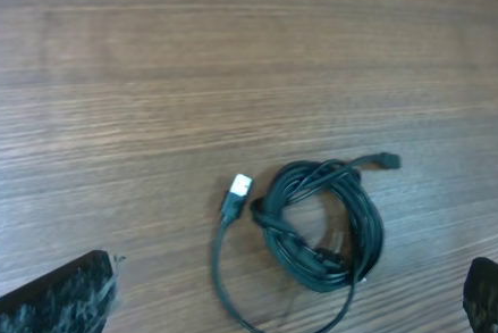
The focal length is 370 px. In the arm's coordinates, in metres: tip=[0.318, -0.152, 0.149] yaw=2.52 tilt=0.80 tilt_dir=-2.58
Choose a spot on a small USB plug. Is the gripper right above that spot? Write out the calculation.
Small USB plug: at (231, 206)
Going straight down, the gripper lands at: (200, 255)
Gap right in the picture ≈ 0.016 m
Gap up in the picture ≈ 0.032 m
Picture right, in the arm's axes = (cos(yaw), sin(yaw)) = (cos(2.52), sin(2.52)) = (-0.813, 0.582)
Picture up, in the arm's axes = (-sin(yaw), cos(yaw)) = (-0.582, -0.813)
Move = gap right * picture right + gap up * picture up = 0.016 * (-0.813, 0.582) + 0.032 * (-0.582, -0.813) = (-0.032, -0.017) m
Target = tip + move = (0.318, -0.152) + (-0.032, -0.017) = (0.286, -0.169) m
Length of the move = sqrt((-0.032)^2 + (-0.017)^2) = 0.036 m
Lined up (within 0.02 m)? 0.036 >= 0.02, so no
